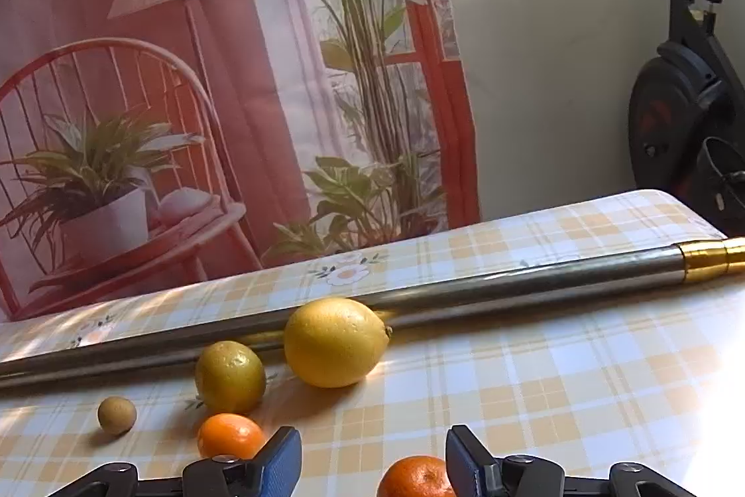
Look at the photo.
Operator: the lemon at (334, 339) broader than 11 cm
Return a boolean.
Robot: False
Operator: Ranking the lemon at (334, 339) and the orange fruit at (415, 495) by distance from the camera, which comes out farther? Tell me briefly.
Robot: I'd go with the lemon.
